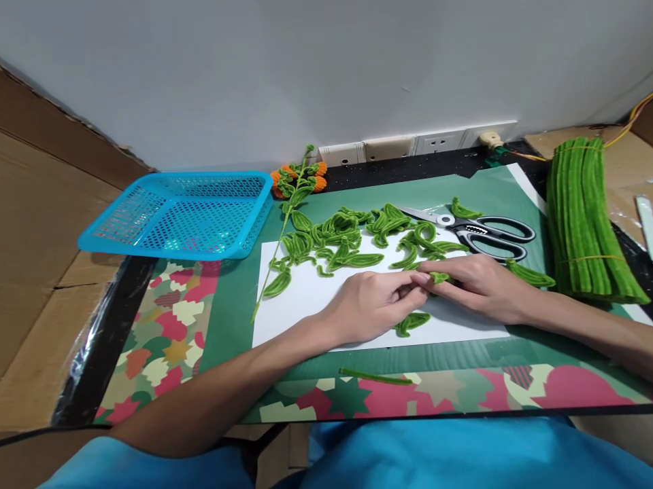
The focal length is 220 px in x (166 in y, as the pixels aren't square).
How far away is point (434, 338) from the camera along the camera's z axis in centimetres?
24.0

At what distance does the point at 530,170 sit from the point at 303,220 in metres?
0.39

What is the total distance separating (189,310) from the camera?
0.33 m

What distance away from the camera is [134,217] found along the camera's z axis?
427mm

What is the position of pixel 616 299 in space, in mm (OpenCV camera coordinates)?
(290, 73, 196)

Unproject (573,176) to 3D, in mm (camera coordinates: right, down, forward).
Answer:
(334, -123, 268)

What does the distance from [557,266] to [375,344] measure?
0.25m

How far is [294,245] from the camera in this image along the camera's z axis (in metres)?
0.33

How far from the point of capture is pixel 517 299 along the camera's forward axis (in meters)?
0.19

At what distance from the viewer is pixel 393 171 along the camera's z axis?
399 millimetres

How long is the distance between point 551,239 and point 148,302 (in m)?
0.58

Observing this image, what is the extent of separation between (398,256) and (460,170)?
0.25 m

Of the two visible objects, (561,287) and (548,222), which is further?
(548,222)

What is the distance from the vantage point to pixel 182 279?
36.0 centimetres

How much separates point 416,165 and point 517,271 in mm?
291

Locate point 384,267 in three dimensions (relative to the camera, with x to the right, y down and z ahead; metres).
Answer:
(0.082, 0.043, 0.299)

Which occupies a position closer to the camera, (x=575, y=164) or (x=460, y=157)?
(x=575, y=164)

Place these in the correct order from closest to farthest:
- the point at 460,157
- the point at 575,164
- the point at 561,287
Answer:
the point at 561,287 < the point at 575,164 < the point at 460,157

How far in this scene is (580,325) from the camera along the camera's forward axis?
0.591 feet

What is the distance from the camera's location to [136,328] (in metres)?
0.33

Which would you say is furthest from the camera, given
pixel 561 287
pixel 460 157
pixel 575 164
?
pixel 460 157

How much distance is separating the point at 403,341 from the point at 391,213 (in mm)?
235

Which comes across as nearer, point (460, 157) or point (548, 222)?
point (548, 222)
